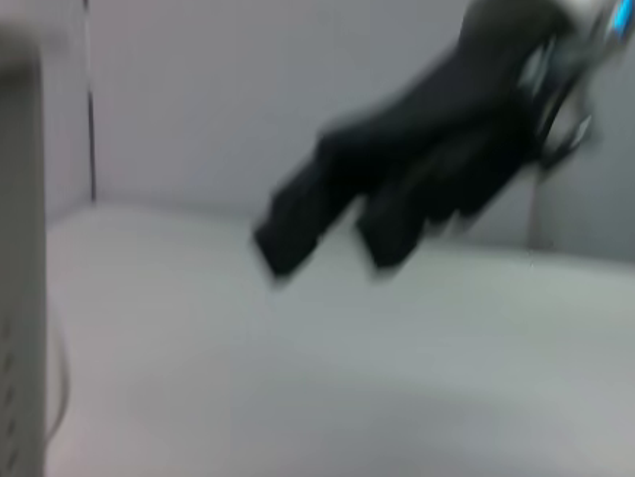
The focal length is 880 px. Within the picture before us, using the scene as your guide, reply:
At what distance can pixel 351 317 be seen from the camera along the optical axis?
1.922ft

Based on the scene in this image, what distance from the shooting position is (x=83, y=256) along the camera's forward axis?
0.679 m

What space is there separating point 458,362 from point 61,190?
0.402 m

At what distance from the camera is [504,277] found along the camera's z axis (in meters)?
0.674

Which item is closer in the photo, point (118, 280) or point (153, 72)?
point (118, 280)

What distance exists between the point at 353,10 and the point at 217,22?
11.5cm

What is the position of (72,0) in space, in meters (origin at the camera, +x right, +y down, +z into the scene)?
(-0.201, -0.195, 0.751)

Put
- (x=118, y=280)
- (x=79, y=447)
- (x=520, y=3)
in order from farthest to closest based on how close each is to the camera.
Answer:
(x=118, y=280)
(x=79, y=447)
(x=520, y=3)

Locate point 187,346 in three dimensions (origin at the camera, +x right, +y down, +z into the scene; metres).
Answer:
(-0.078, 0.065, 0.534)

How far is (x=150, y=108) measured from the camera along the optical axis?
2.588 ft

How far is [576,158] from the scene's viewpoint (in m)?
0.753

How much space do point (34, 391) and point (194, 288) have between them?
0.354 m

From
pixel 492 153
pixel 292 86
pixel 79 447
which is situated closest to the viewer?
pixel 492 153

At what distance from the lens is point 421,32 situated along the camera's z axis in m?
0.735

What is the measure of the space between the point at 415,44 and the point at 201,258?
0.824 ft

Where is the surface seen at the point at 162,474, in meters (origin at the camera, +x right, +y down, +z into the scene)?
(-0.070, 0.107, 0.405)

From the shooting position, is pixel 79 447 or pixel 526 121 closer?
pixel 526 121

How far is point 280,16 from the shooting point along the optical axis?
0.749m

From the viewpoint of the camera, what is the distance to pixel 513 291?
2.123 ft

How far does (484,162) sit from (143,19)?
54.6 centimetres

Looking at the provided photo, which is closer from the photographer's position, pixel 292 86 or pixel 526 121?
pixel 526 121

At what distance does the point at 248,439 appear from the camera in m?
0.435

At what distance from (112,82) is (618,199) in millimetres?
449
